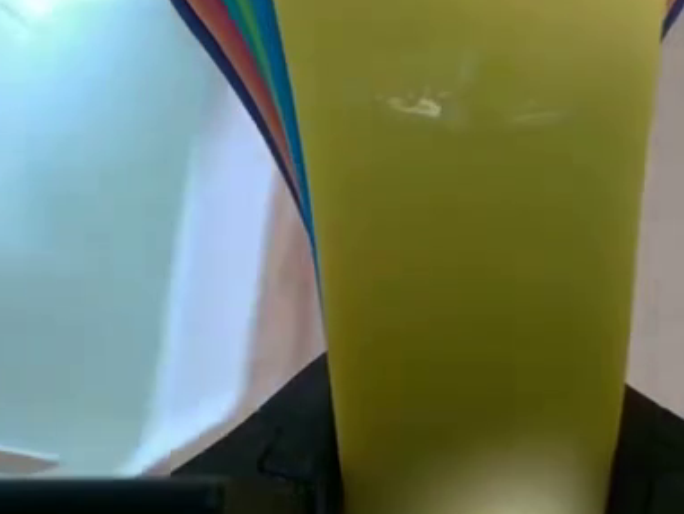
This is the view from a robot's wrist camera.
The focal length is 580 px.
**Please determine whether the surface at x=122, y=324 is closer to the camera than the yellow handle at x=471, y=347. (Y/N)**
N

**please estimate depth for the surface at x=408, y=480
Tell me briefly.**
About 66 mm from the camera.

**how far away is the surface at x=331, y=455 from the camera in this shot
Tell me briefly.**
Estimated at 71 mm.

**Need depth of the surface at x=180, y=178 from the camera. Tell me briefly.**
Its depth is about 245 mm.

